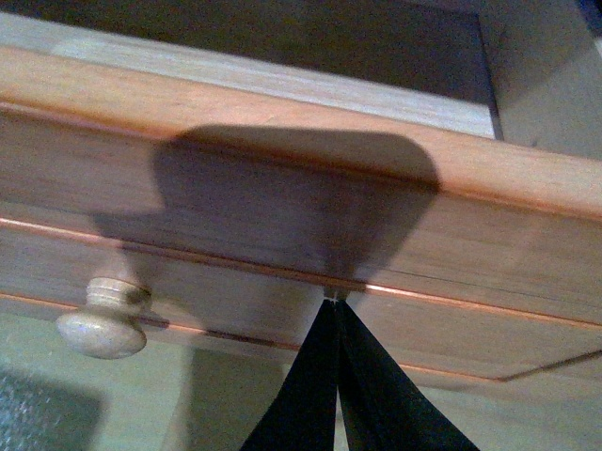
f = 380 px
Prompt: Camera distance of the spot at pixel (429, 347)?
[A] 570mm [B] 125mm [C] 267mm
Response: [B] 125mm

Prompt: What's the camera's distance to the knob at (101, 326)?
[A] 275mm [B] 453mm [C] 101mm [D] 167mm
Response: [C] 101mm

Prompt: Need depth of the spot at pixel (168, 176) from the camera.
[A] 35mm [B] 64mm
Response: [B] 64mm

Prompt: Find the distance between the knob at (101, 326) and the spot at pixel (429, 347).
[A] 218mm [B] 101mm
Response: [B] 101mm

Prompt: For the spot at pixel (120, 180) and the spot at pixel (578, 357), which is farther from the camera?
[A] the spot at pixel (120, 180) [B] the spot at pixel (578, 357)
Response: [B] the spot at pixel (578, 357)

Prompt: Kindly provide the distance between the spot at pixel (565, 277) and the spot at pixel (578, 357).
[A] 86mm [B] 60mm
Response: [B] 60mm

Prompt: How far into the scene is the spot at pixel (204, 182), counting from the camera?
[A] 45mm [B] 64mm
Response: [B] 64mm

